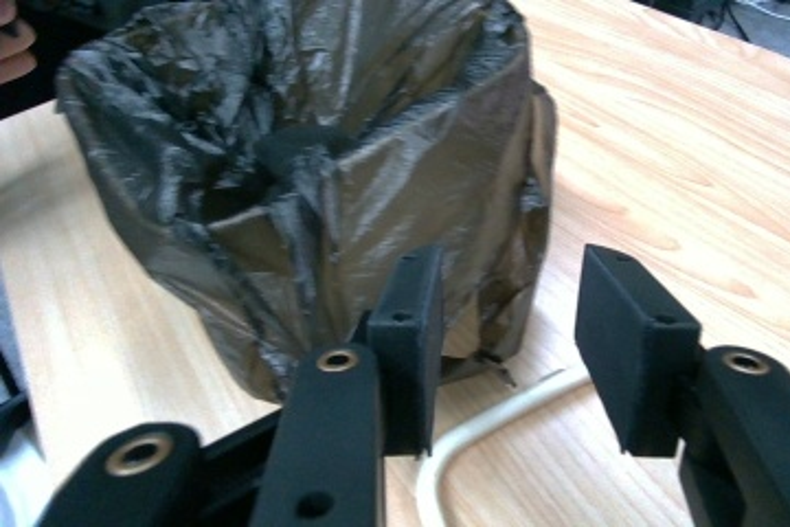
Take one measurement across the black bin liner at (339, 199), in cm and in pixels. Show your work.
True size ≈ 17.3 cm
Endpoints: (102, 199), (549, 199)
Apparent size = 549 - 102 = 447 px
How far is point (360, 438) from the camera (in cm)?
5.8
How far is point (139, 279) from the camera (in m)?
0.319
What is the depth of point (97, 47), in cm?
21.0
